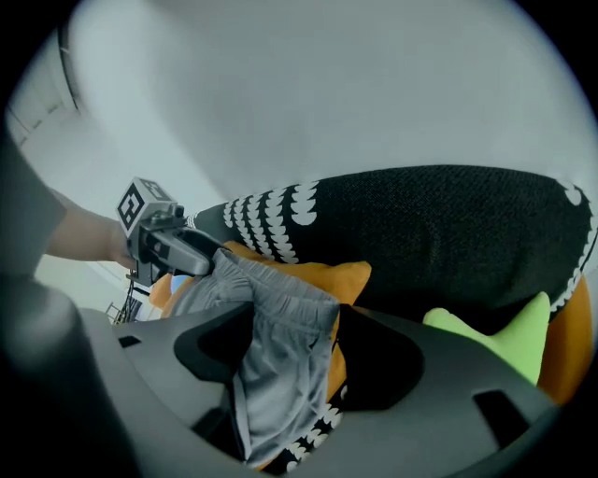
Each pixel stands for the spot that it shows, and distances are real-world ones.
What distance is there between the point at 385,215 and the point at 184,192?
77.0 centimetres

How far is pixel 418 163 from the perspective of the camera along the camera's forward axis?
12.9cm

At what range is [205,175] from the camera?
0.352 m

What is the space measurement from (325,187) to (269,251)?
0.191 m

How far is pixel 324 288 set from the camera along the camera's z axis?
133 mm

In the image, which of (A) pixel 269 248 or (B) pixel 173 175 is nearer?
(A) pixel 269 248

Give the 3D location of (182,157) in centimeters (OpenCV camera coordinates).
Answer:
(-35.2, -24.5, 31.8)

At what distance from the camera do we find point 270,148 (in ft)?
0.683

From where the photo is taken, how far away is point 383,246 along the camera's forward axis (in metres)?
0.159

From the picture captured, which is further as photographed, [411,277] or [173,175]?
[173,175]

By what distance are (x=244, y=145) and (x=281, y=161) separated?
0.080 metres

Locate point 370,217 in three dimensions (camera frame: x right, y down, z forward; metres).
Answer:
(0.085, -0.024, 0.158)

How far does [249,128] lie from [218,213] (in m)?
0.318

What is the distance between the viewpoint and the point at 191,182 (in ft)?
1.395

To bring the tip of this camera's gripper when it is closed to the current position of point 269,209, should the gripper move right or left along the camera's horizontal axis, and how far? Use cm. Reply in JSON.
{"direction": "left", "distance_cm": 4.8}

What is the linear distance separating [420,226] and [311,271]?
0.131 m

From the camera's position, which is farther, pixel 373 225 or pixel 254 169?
pixel 254 169

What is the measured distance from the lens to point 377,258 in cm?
16.8

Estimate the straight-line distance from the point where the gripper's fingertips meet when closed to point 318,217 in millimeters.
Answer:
128

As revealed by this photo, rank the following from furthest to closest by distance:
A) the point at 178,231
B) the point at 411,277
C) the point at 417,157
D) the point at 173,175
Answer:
the point at 173,175
the point at 178,231
the point at 411,277
the point at 417,157

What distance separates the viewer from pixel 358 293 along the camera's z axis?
0.455 feet

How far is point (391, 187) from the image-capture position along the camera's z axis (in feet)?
0.462

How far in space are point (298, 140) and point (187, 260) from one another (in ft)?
0.744

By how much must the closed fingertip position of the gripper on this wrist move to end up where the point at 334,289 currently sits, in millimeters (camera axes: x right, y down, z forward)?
(42, -3, 25)

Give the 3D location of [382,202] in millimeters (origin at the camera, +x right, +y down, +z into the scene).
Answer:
(96, -42, 147)

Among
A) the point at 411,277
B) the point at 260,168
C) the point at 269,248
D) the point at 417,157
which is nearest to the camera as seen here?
the point at 417,157
